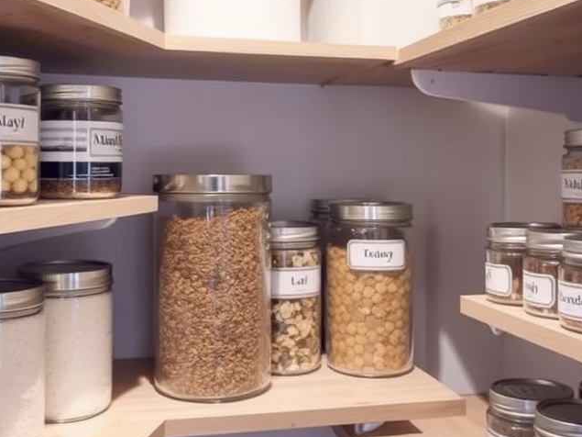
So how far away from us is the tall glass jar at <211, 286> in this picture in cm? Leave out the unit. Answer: 97.5
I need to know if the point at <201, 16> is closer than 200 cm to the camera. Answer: yes
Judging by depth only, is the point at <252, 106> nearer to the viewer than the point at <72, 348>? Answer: no
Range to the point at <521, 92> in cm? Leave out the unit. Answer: 107.0
